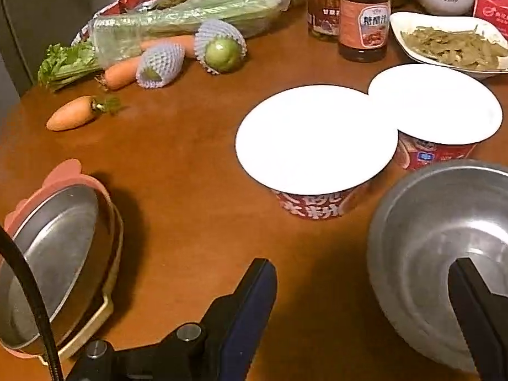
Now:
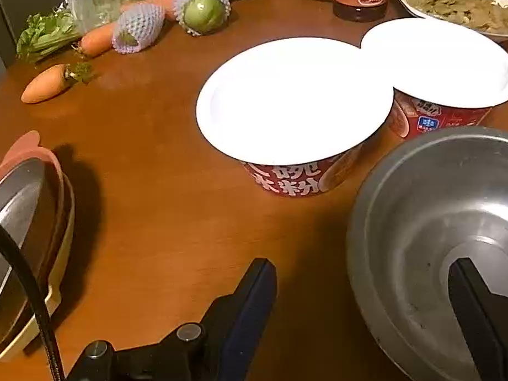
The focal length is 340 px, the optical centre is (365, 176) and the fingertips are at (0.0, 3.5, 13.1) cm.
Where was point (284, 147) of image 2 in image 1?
[313, 180]
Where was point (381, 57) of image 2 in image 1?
[385, 103]
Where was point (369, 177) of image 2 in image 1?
[380, 203]
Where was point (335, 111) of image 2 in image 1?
[350, 150]
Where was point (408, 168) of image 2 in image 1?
[411, 194]
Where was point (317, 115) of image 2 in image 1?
[335, 154]
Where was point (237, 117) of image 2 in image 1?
[270, 155]
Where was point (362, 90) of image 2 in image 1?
[370, 131]
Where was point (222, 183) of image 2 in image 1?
[254, 209]
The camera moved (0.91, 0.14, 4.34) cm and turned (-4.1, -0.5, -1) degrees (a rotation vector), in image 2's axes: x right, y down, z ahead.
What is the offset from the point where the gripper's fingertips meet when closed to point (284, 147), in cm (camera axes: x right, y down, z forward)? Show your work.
In image 1: (313, 180)
Lens distortion: small
Without the rotation = (313, 180) rotated by (4.1, 0.5, 1) degrees = (316, 155)
Disparity in x = 316 - 284 = 32 px
Pixels from centre = 316 - 365 = -49 px
Depth = (focal length · move right - pixels from centre · move ahead) / disparity = (340 · 0.91 - (-49) · 4.34) / 32 = (309.4 - (-212.66)) / 32 = 522.06 / 32 = 16.3 cm
Right of the camera = (x - centre x) · depth / focal length = (284 - 365) · 16.3 / 340 = -3.9 cm
Down from the camera = (y - centre y) · depth / focal length = (147 - 176) · 16.3 / 340 = -1.4 cm
Offset = (right, down, depth) - fingertips = (-3.9, -1.4, 16.3) - (0.0, 3.5, 13.1) = (-3.9, -4.9, 3.2) cm
Between the fingers? no
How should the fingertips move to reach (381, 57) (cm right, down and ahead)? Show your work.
In image 1: (385, 103)
Lens distortion: too large to triangulate
Depth by eye ≈ 21.6 cm
Right of the camera ≈ 1.1 cm
Down from the camera ≈ -7.9 cm
Offset = (right, down, depth) - fingertips = (1.1, -7.9, 21.6) - (0.0, 3.5, 13.1) = (1.1, -11.4, 8.5) cm
Between the fingers? no
